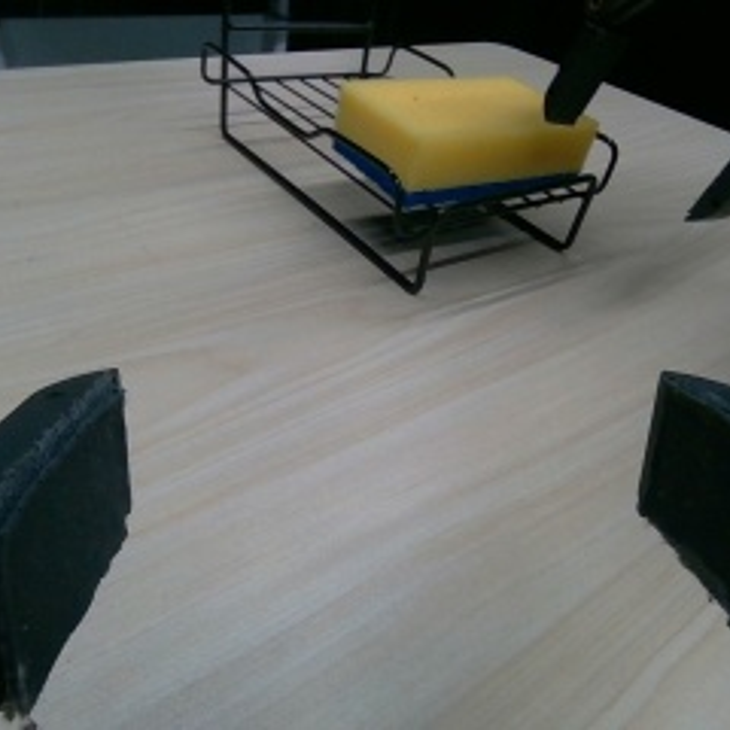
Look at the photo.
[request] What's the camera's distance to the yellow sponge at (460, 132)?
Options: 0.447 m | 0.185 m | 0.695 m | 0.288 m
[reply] 0.288 m
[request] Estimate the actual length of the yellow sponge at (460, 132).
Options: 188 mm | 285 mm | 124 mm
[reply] 124 mm
